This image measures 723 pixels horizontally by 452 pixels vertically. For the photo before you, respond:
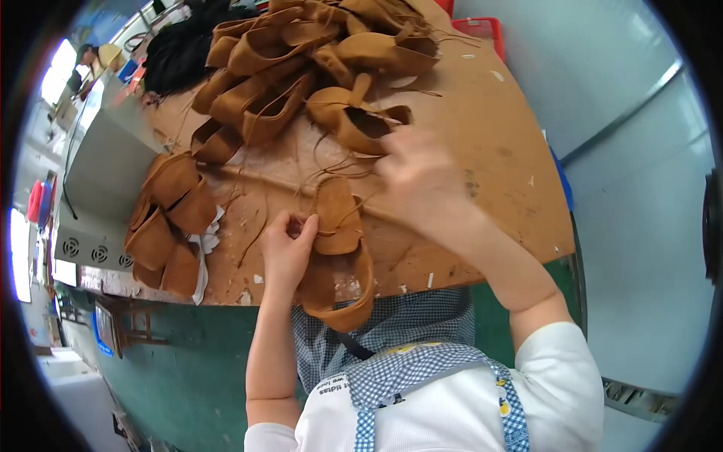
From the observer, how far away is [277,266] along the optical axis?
29.1 centimetres

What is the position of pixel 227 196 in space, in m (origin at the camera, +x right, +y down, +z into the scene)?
(-0.274, -0.059, 0.392)

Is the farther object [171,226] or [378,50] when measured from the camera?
[378,50]

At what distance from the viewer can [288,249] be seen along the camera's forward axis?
0.299m

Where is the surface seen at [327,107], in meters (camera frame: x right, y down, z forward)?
(-0.070, -0.210, 0.365)

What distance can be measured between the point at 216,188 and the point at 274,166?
0.135 m

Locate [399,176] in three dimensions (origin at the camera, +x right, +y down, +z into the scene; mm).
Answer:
(36, -55, 246)

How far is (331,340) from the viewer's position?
444mm

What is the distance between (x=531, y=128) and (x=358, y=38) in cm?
44.0

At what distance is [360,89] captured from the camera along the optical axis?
1.207 ft

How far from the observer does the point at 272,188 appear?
15.01 inches

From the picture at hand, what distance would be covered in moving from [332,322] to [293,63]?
0.485m

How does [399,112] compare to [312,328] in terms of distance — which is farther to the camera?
[312,328]

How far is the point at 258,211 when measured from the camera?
1.275 ft

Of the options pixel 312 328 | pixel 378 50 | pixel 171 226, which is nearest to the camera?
pixel 171 226

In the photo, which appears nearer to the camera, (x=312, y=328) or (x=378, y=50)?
(x=378, y=50)

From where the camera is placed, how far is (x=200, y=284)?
1.136 feet

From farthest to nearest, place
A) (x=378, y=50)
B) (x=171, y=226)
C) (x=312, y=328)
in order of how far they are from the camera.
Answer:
(x=312, y=328)
(x=378, y=50)
(x=171, y=226)

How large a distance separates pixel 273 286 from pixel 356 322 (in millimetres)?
124

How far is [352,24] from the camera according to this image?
1.212ft

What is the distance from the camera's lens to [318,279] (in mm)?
344

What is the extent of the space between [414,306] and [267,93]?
51.0 centimetres

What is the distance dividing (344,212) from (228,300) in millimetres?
273
